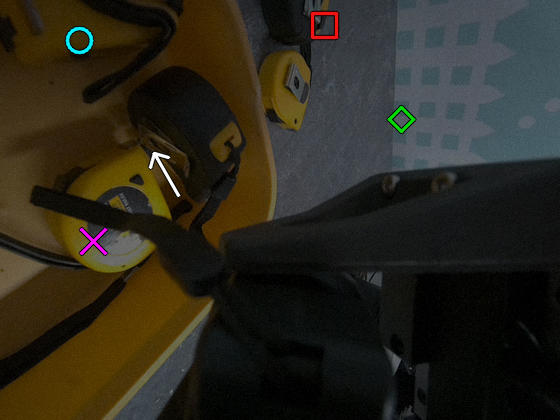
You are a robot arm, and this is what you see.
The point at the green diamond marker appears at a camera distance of 602mm.
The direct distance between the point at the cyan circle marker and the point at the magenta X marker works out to 87mm.
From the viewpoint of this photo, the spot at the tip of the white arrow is 176mm away.
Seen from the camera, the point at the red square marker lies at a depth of 309mm.
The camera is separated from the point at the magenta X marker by 139mm.
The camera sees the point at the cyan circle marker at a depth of 99mm.
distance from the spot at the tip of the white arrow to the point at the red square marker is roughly 242mm
